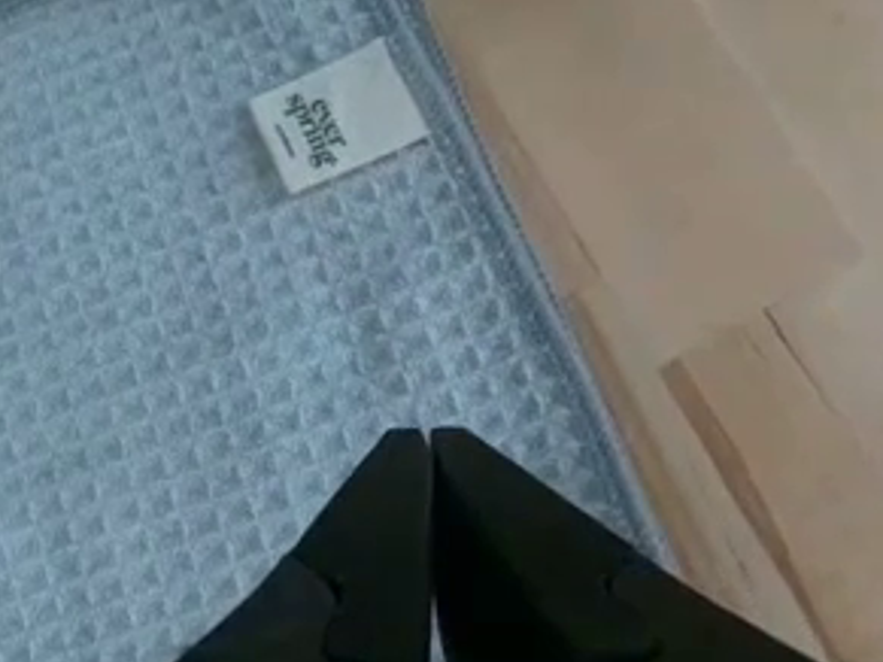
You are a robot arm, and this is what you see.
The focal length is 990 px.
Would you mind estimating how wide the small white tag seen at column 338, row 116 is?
Just about 3.2 centimeters.
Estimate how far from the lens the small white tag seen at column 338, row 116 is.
Approximately 21.5 centimeters.
